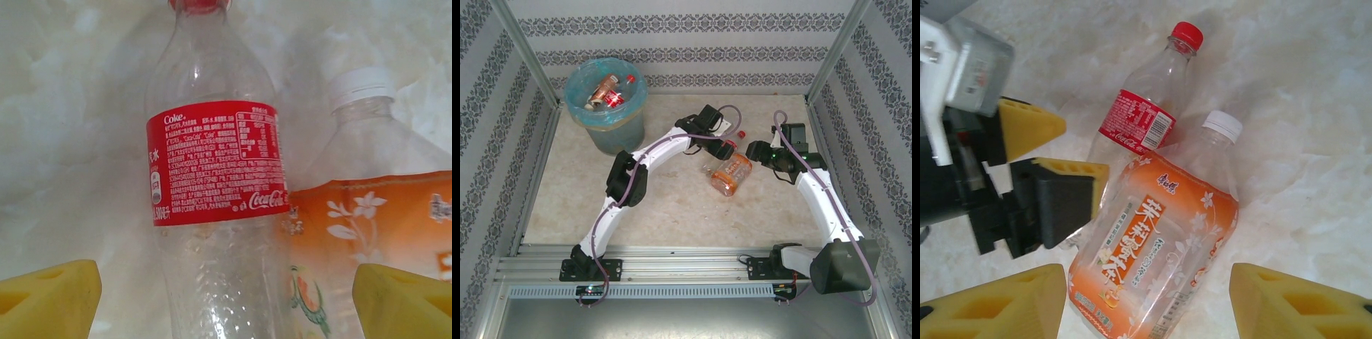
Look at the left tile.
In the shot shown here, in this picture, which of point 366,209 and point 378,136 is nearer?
point 366,209

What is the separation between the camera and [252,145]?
11.6 centimetres

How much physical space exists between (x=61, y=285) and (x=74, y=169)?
3.84 inches

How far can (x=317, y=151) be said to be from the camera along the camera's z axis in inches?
7.47

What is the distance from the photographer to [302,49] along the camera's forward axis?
0.198 metres

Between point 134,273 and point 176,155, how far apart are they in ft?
0.262

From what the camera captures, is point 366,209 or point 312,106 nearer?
point 366,209

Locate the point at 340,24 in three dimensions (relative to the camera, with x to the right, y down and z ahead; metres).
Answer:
(0.079, -0.101, 0.207)

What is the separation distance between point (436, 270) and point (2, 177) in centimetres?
19.6

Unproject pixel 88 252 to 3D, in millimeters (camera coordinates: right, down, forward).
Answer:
(-72, 43, 154)

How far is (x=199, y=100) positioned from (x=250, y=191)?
0.131ft

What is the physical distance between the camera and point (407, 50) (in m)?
0.216

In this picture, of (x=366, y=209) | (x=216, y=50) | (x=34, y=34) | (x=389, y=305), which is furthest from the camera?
(x=34, y=34)

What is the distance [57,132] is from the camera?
0.159 m

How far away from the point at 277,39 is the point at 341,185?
119 millimetres

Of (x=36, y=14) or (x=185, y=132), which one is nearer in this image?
(x=185, y=132)

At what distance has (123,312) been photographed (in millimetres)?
153

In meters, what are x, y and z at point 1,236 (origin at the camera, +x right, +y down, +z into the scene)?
(-0.111, 0.033, 0.147)

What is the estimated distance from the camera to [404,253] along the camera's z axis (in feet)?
0.341

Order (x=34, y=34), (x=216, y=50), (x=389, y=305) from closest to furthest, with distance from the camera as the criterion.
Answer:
(x=389, y=305) → (x=216, y=50) → (x=34, y=34)

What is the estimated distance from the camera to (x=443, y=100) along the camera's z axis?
8.52 inches

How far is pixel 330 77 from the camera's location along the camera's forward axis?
0.199 m
